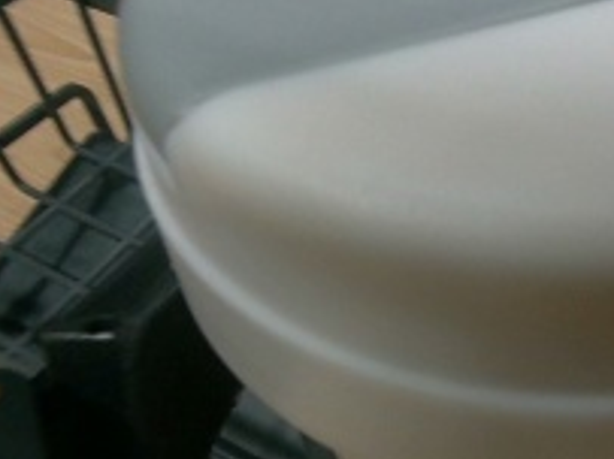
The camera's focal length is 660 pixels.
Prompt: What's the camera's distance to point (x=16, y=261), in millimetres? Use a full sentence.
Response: The range from the camera to point (x=16, y=261) is 217 mm.

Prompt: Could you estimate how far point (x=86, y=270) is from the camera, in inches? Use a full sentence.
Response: From the viewpoint of this photo, point (x=86, y=270) is 8.4 in away.

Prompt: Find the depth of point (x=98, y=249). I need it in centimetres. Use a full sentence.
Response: Relative to the camera, point (x=98, y=249) sits at a depth of 21.6 cm.

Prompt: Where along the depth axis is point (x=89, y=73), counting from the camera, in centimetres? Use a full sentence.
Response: The camera is separated from point (x=89, y=73) by 33.2 cm.

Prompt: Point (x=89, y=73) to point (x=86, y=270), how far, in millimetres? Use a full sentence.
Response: The direct distance between point (x=89, y=73) and point (x=86, y=270) works out to 150 mm.

